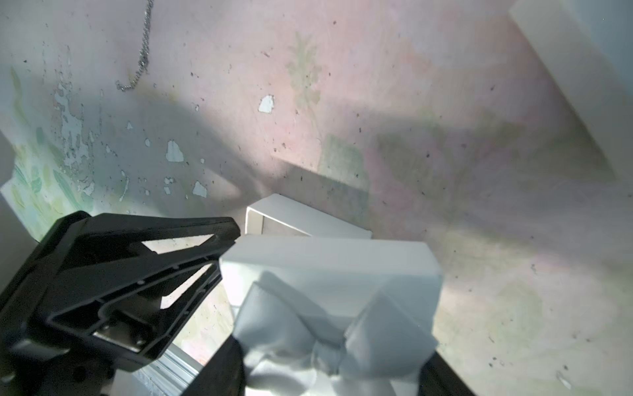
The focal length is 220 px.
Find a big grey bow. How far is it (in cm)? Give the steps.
Location: (385, 348)
Edges: (233, 336), (433, 351)
Size in pixels = sqrt((433 - 233)^2 + (351 - 336)^2) = 201 px
Actual size ≈ 6.0 cm
Depth = focal length * actual size / size in pixels = 220 * 6.0 / 201 = 6.6 cm
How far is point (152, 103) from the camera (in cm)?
17.9
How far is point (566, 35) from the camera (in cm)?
8.7
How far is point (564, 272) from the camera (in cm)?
10.9
